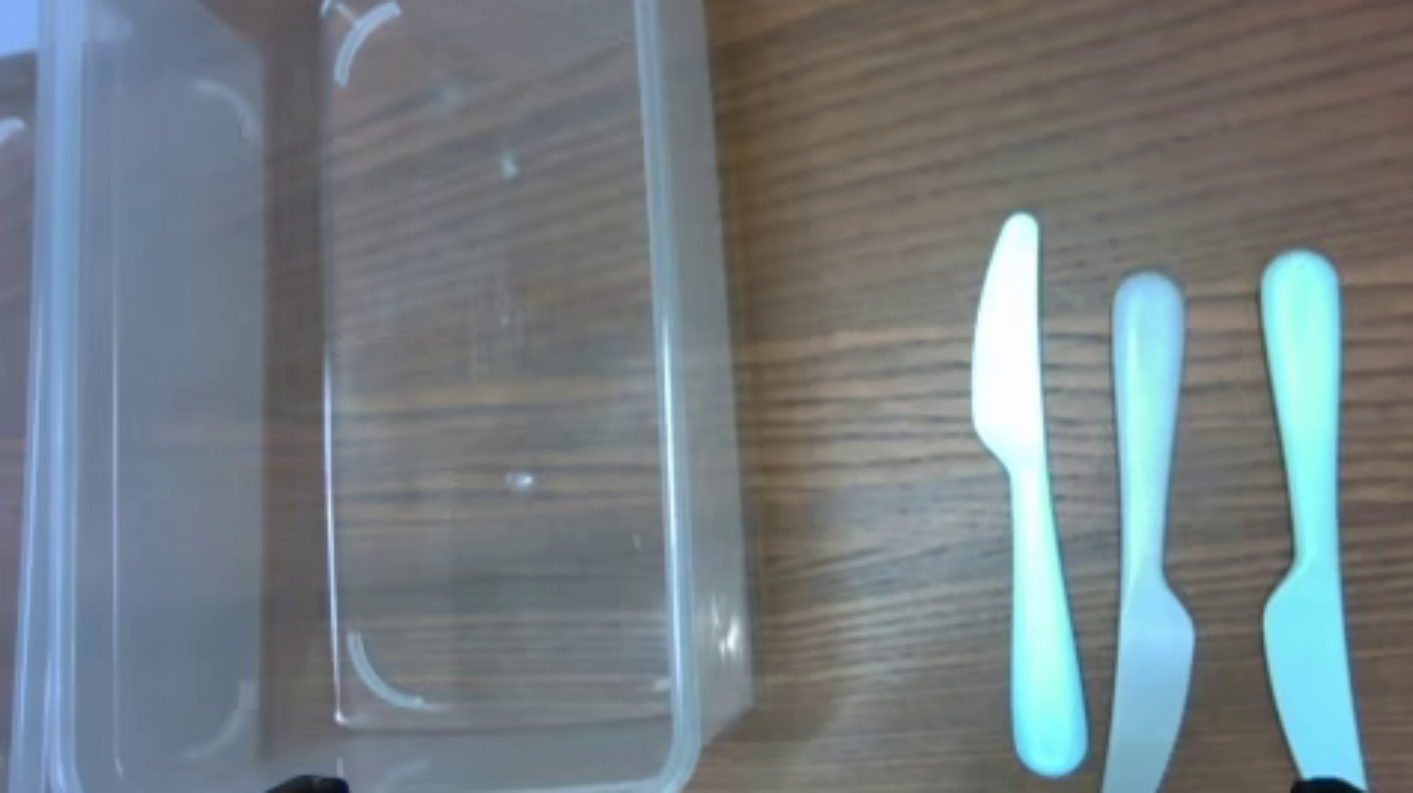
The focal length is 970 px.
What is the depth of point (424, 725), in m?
0.35
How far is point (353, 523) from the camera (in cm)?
36.2
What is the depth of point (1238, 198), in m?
0.30
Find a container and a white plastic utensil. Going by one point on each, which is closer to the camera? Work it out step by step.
Container: at (397, 576), depth ≈ 35.6 cm
White plastic utensil: at (1006, 359), depth ≈ 31.3 cm
Compare the depths: 31.3 < 35.6
Closer to the camera: white plastic utensil
